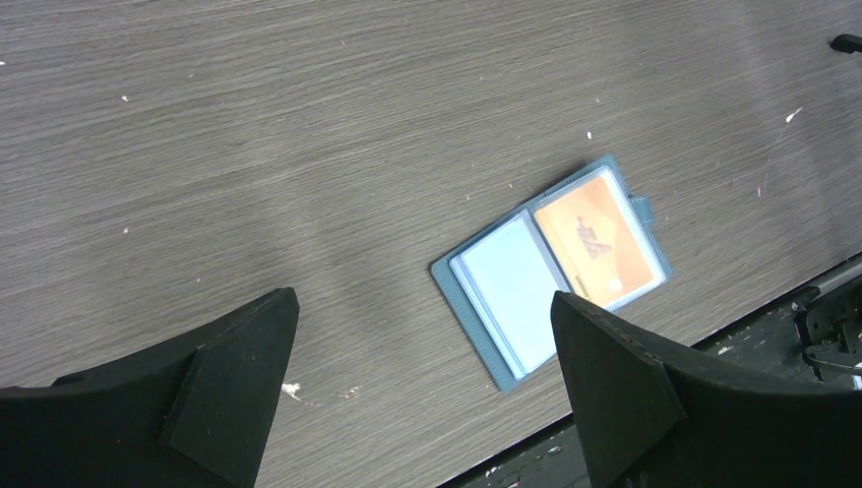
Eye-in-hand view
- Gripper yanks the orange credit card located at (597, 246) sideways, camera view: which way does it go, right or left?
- left
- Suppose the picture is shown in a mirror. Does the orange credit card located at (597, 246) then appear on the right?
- no
